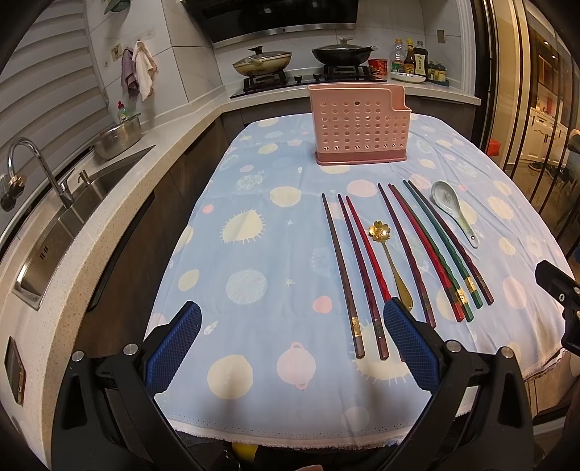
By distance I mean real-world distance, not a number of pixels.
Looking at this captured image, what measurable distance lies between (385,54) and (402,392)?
5.502 ft

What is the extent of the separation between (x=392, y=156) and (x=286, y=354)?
38.5 cm

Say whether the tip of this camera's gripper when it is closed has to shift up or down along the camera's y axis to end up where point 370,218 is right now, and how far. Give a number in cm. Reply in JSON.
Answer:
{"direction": "up", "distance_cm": 5.7}

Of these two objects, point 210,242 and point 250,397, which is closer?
point 250,397

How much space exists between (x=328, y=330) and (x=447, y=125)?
2.374ft

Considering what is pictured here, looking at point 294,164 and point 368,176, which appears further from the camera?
point 294,164

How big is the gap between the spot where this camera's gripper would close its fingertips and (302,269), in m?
0.118

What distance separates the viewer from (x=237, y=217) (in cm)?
32.5

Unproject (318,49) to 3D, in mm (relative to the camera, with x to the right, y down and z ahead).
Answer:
(143, -960, 847)

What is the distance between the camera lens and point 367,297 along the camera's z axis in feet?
0.683

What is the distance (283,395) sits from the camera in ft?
0.509

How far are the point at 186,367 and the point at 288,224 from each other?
0.218 meters

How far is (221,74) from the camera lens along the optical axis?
1149 millimetres

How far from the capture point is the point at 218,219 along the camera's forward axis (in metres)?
0.329

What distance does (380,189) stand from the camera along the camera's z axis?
32.5cm

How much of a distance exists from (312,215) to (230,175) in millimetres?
210

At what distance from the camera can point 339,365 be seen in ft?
0.550

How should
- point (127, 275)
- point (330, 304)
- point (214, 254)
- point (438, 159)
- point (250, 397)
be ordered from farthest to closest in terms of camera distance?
point (438, 159) > point (127, 275) > point (214, 254) > point (330, 304) > point (250, 397)

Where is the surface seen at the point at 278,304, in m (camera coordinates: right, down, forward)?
(-0.012, 0.071, 0.221)

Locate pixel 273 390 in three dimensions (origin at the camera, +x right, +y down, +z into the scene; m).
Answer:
(-0.015, 0.135, 0.159)

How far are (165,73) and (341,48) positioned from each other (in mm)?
826

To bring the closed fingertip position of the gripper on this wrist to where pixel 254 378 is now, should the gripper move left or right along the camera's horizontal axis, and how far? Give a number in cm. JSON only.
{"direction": "left", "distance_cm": 3.2}

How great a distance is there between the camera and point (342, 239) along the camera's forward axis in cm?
26.9

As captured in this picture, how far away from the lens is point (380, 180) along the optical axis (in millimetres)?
343

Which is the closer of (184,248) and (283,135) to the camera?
(184,248)

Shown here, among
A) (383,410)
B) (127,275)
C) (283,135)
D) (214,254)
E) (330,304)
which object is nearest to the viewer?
(383,410)

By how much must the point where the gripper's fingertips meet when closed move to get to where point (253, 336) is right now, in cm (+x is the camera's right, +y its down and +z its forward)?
(-3.6, 6.4, 6.8)
